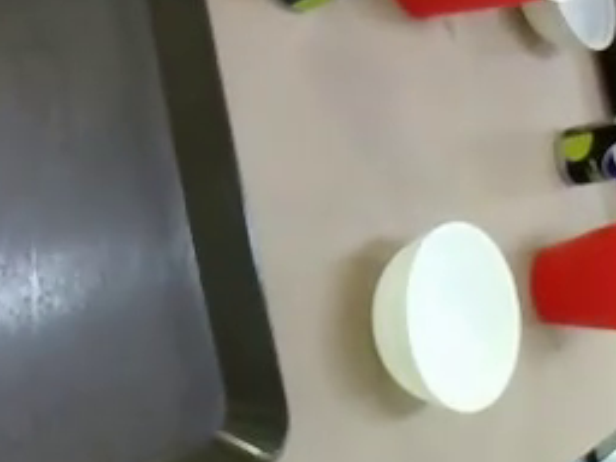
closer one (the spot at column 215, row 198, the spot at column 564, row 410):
The spot at column 215, row 198
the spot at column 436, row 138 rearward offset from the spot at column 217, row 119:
7.4 in
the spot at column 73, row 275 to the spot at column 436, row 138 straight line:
12.5 in
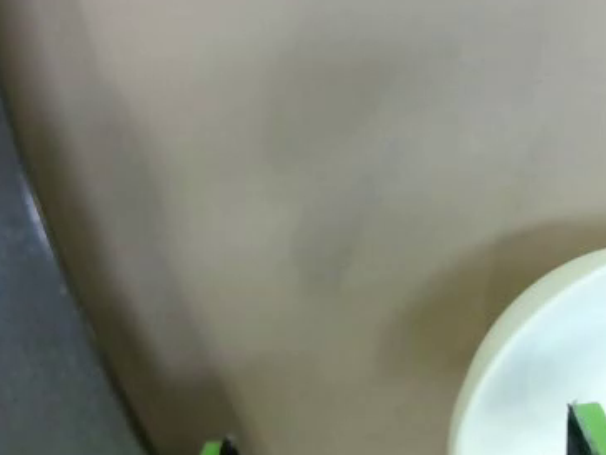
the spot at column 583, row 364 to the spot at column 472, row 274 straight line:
1.7 in
